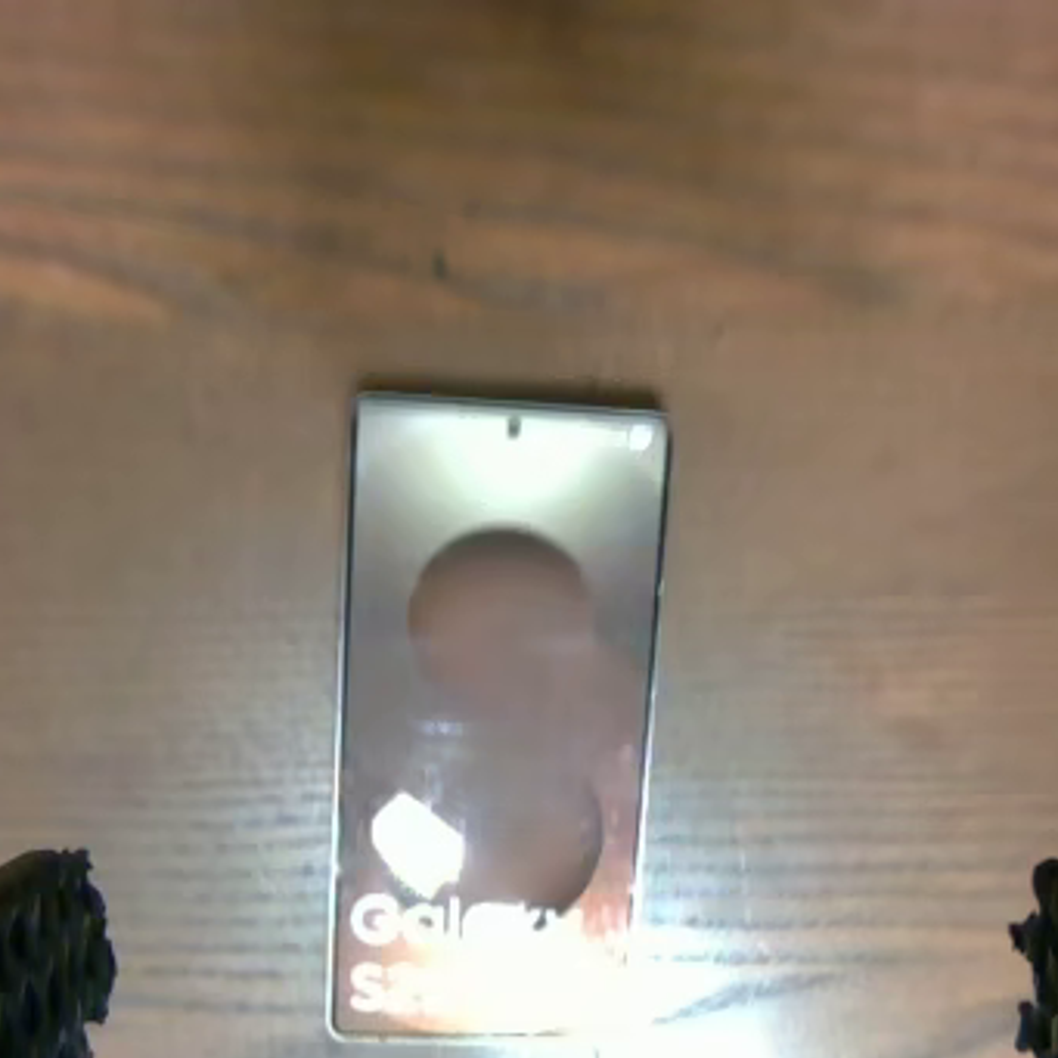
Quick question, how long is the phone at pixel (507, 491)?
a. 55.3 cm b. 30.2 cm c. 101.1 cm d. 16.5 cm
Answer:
d
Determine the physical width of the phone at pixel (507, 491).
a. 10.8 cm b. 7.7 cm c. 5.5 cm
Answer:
b
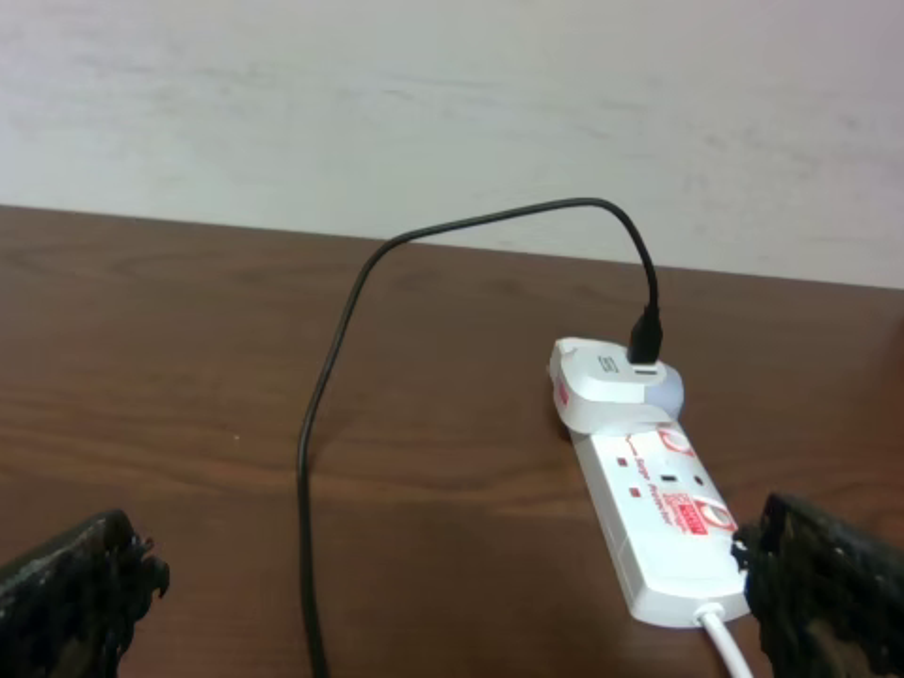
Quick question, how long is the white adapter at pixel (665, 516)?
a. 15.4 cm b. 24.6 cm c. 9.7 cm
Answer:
a
